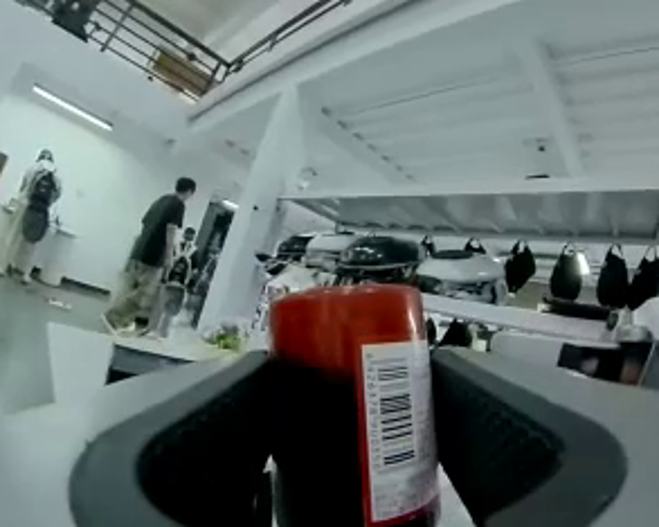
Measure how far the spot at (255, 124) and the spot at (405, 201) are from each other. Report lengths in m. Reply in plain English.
Straight-line distance, the spot at (255, 124) to the spot at (405, 201): 2.14 meters.
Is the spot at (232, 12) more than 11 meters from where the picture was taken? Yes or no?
no
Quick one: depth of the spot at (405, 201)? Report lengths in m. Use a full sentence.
From the look of it, the spot at (405, 201) is 1.42 meters from the camera.
